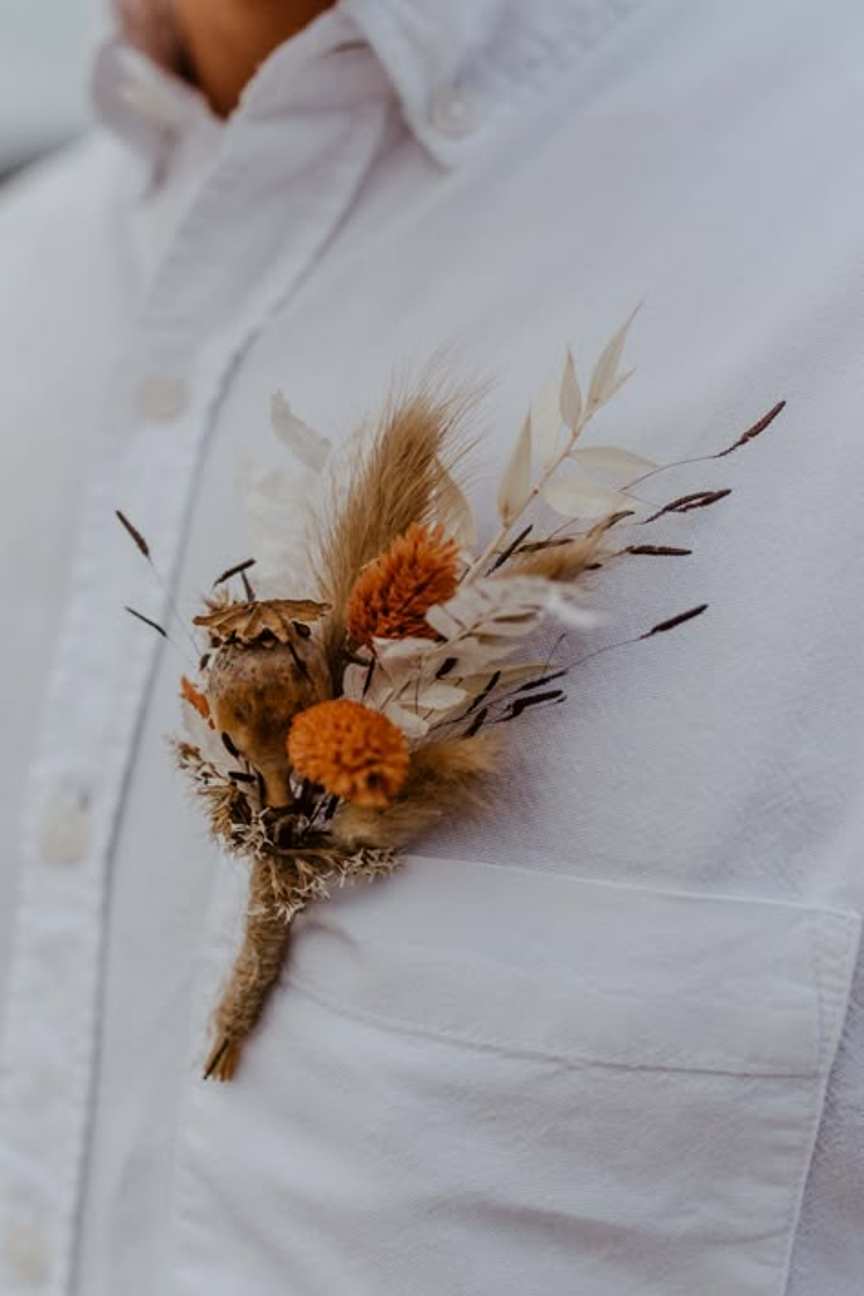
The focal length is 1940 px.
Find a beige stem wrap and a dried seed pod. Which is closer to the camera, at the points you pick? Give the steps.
Beige stem wrap: at (248, 976), depth ~ 38.2 cm
Dried seed pod: at (265, 702), depth ~ 34.7 cm
Compare the depths: 34.7 < 38.2
Answer: dried seed pod
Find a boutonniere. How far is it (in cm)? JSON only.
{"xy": [398, 646], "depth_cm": 34.4}
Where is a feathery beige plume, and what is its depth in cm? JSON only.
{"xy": [389, 491], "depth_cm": 36.0}
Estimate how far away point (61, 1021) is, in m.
0.429
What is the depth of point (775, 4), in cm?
44.7
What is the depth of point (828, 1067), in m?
0.351
